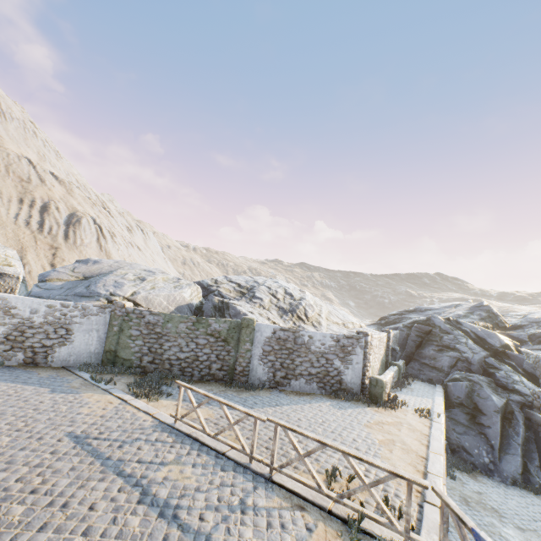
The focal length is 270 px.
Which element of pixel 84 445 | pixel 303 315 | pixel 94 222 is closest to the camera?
pixel 84 445

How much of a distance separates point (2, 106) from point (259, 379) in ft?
252

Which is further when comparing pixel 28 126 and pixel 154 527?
pixel 28 126

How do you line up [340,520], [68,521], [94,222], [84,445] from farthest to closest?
[94,222] > [84,445] > [340,520] > [68,521]

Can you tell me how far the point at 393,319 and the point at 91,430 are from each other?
29641 mm

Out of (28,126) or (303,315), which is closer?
(303,315)

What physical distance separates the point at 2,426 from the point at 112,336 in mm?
5891

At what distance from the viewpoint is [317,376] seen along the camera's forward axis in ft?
43.4

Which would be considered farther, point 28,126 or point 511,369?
point 28,126

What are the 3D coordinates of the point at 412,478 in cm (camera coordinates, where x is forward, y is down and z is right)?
(498, 384, 262)

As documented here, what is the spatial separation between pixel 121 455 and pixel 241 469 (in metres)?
2.93

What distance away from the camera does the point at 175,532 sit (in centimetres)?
464

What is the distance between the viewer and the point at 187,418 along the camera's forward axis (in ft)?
29.0

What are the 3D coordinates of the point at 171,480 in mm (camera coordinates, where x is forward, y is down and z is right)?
(5891, 4574, -2163)

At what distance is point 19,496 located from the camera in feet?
16.3

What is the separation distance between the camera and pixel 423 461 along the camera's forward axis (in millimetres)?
7973

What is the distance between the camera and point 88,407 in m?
8.77

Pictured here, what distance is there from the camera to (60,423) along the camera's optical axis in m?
7.65

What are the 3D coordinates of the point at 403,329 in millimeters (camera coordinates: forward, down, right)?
(23469, 5097, 11551)

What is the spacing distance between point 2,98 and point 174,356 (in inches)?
3103

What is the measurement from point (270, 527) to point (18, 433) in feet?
22.2

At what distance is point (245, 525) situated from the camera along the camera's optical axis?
496cm

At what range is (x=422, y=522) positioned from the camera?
5.38m
